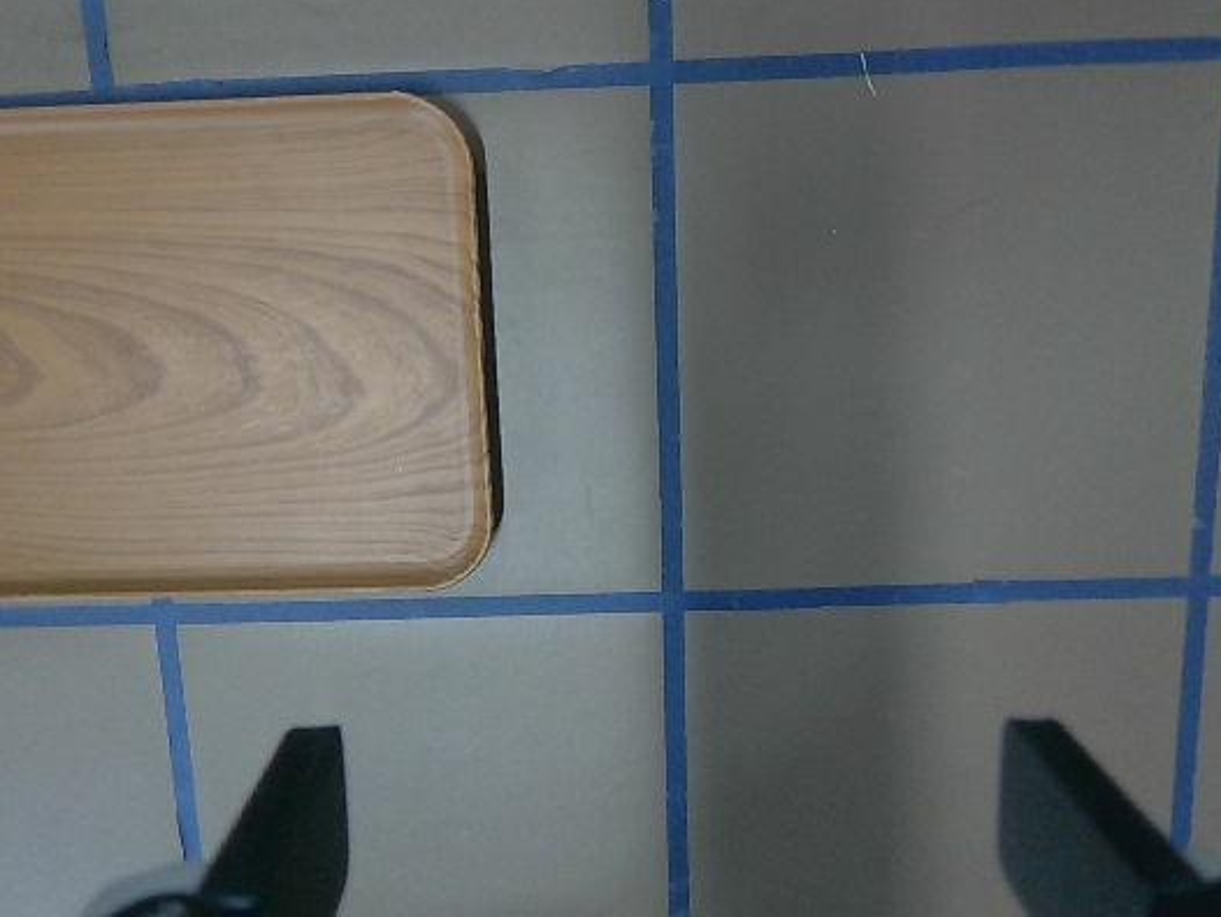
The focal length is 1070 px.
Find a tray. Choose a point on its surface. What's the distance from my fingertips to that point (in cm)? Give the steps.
Where the fingertips would meet: at (665, 749), depth ≈ 16.0 cm
Tray: at (161, 347), depth ≈ 48.8 cm
Ahead = object depth - fingertip depth = 48.8 - 16.0 = 32.8 cm
Right of the fingertips ≈ -20.5 cm
Down from the fingertips ≈ -6.3 cm
Straight-line distance = sqrt(ahead^2 + right^2 + down^2) = sqrt(32.8^2 + (-20.5)^2 + (-6.3)^2) = 39.2 cm
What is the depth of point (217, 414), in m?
0.493
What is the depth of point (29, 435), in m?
0.498
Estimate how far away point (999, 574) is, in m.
0.498
